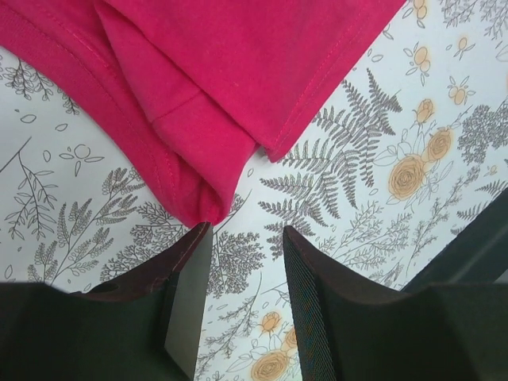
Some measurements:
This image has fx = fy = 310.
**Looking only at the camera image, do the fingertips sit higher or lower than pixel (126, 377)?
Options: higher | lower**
higher

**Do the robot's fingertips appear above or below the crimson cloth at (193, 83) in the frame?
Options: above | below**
below

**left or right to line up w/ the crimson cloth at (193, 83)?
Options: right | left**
left

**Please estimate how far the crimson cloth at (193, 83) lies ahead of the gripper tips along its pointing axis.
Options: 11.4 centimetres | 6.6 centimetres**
6.6 centimetres

